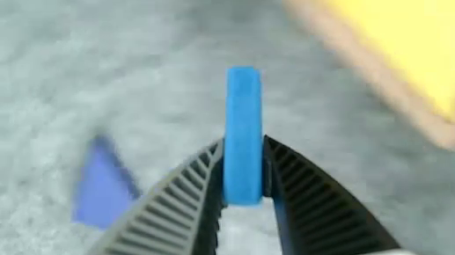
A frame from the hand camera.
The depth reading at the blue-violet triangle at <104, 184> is 8.3 in.
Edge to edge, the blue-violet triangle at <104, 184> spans 1.2 in.
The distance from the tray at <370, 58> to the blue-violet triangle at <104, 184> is 5.9 in.
